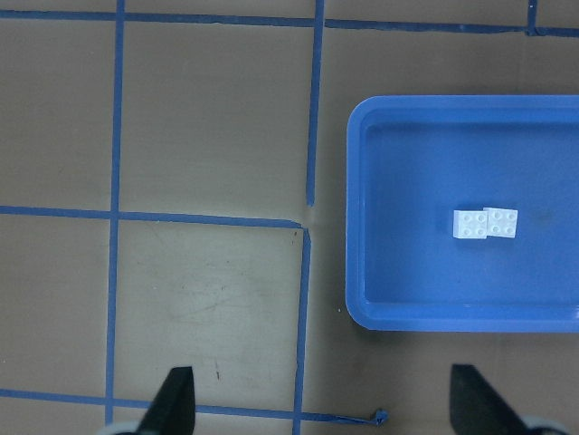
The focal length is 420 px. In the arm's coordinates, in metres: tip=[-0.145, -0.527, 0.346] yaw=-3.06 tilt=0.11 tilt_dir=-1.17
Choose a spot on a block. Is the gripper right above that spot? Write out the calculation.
Block: pixel (469, 226)
Where the gripper would land: (314, 262)
Gap right in the image: about 0.177 m
Gap up in the image: about 0.042 m
Image right, in the arm's axes = (cos(yaw), sin(yaw)) = (cos(-3.06), sin(-3.06)) = (-0.997, -0.082)
Image up, in the arm's axes = (-sin(yaw), cos(yaw)) = (0.082, -0.997)
Move = gap right * image right + gap up * image up = 0.177 * (-0.997, -0.082) + 0.042 * (0.082, -0.997) = (-0.173, -0.056) m
Goal = tip + move = (-0.145, -0.527) + (-0.173, -0.056) = (-0.318, -0.583) m
Length of the move = sqrt((-0.173)^2 + (-0.056)^2) = 0.182 m
Lined up (within 0.02 m)? 0.182 >= 0.02, so no
